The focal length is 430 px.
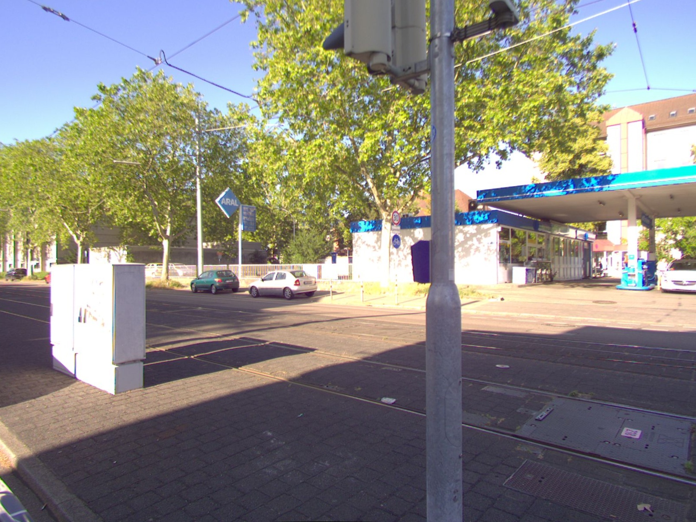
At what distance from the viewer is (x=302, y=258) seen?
33155 millimetres

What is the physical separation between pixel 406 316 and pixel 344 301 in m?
7.03

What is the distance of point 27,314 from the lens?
516 inches

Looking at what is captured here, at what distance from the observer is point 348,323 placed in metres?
10.4

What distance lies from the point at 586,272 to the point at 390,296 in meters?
30.5

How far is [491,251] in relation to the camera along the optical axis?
76.3 ft

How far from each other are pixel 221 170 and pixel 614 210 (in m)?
27.2

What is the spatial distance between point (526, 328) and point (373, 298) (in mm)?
10515

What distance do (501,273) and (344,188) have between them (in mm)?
9701

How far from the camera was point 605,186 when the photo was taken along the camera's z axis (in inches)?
785

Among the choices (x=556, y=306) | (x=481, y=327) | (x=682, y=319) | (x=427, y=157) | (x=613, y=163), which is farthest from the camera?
(x=613, y=163)

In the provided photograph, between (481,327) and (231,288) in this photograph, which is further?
(231,288)

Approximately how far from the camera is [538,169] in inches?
2101

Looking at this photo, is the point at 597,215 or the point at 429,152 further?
the point at 597,215

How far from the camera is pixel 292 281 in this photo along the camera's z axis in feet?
68.9

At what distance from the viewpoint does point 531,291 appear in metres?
20.4

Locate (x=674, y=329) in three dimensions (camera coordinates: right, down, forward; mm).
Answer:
(7392, 1516, 10219)

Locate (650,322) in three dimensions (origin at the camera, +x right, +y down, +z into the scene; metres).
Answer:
(8.18, 1.62, 12.20)

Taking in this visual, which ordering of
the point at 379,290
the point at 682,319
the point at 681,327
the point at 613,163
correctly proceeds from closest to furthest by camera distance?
1. the point at 681,327
2. the point at 682,319
3. the point at 379,290
4. the point at 613,163

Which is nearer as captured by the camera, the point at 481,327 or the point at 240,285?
the point at 481,327

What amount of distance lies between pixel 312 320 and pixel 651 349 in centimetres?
698

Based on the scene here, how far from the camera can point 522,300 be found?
17.8 meters

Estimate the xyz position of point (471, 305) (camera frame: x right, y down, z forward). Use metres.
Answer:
(4.69, 1.64, 16.86)
